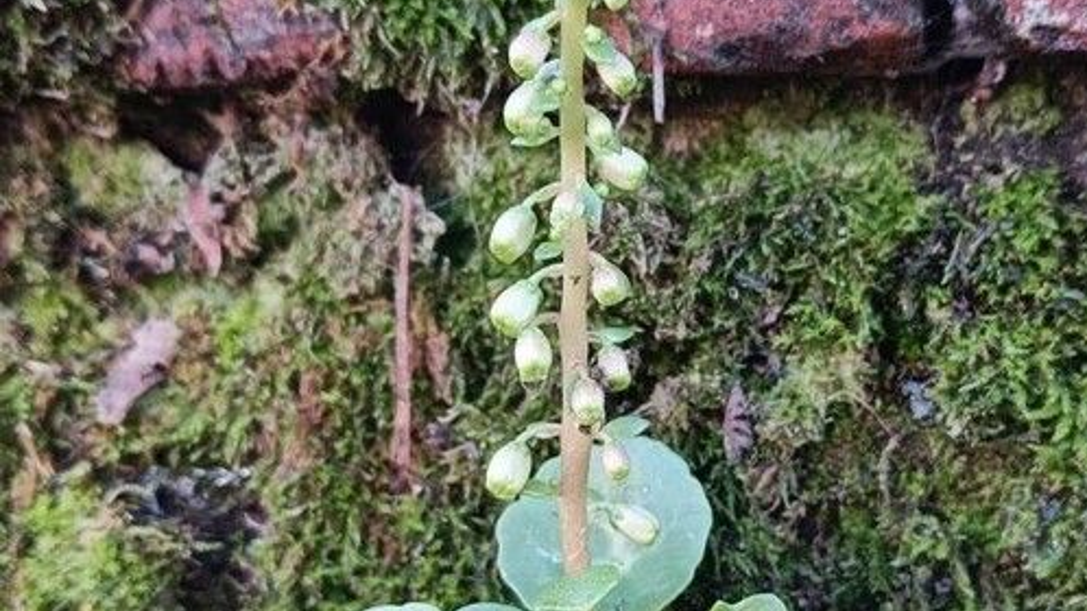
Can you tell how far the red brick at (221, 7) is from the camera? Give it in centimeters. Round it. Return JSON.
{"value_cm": 40}
